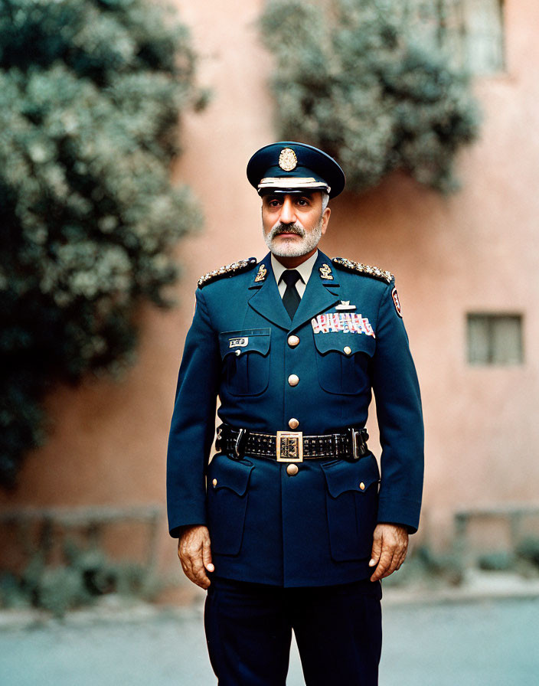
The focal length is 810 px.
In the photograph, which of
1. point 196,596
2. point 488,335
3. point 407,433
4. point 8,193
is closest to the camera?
point 407,433

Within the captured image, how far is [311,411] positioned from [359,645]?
0.66 metres

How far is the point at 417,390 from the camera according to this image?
241cm

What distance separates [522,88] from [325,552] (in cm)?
653

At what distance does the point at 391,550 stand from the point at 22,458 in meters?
4.66

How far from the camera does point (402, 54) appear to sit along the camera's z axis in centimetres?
682

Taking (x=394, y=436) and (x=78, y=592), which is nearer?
(x=394, y=436)

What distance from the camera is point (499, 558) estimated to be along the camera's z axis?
694 cm

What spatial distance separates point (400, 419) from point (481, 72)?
6205 millimetres

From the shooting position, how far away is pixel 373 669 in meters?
2.26

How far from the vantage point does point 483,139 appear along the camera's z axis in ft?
24.7

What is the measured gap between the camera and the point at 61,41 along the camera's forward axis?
5.75 meters

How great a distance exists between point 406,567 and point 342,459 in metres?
4.52

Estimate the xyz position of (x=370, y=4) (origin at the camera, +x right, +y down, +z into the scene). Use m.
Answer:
(0.85, -2.84, 6.81)

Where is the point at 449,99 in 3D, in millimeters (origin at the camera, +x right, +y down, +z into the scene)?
(1516, -2059, 6844)

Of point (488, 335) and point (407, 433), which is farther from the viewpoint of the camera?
point (488, 335)

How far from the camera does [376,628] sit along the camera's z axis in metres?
2.28

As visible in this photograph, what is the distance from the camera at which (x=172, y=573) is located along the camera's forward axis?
21.3 feet

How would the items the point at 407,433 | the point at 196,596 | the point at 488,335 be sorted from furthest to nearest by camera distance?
the point at 488,335
the point at 196,596
the point at 407,433

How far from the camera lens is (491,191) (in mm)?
7598

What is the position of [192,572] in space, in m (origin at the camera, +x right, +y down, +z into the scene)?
(-0.22, 0.65, 2.31)

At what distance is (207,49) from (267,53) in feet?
1.76
